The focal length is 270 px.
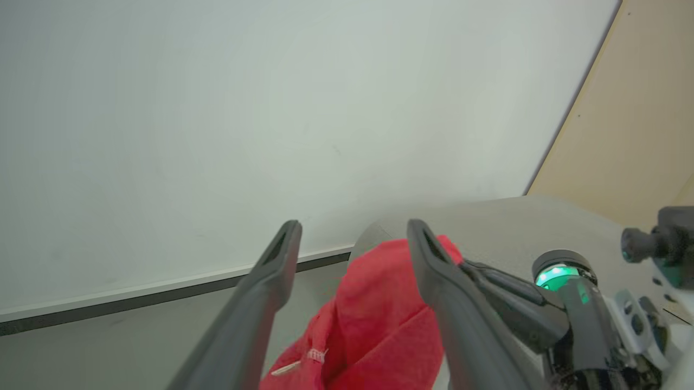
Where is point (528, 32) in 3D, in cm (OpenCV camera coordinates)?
(64.8, -63.3, 91.3)

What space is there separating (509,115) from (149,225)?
133.8 cm

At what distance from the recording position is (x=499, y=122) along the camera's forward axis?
1105 mm

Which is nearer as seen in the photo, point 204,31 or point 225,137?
point 204,31

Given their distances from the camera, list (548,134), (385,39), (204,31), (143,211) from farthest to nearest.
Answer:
1. (548,134)
2. (385,39)
3. (143,211)
4. (204,31)

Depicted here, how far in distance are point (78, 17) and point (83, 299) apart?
0.572 m

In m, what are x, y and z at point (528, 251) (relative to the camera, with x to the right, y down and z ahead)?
(0.428, 0.103, 0.616)

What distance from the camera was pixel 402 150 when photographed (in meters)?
0.895

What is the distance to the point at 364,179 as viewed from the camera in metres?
0.865

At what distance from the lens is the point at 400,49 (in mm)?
716

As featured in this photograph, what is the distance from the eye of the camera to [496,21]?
831 millimetres

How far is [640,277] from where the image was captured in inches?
24.45

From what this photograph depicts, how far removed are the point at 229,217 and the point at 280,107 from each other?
1.003 ft

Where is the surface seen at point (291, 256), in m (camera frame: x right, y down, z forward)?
(-0.020, 0.018, 0.097)

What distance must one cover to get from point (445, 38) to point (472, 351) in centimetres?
92.5

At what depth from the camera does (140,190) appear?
544mm

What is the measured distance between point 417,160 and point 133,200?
83.3cm

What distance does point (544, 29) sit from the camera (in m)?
0.944

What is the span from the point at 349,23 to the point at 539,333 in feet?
2.287

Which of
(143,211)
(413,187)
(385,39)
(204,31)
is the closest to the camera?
(204,31)

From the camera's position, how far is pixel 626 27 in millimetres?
940

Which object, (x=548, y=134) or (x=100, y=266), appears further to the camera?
(x=548, y=134)

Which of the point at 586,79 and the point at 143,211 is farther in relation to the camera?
the point at 586,79
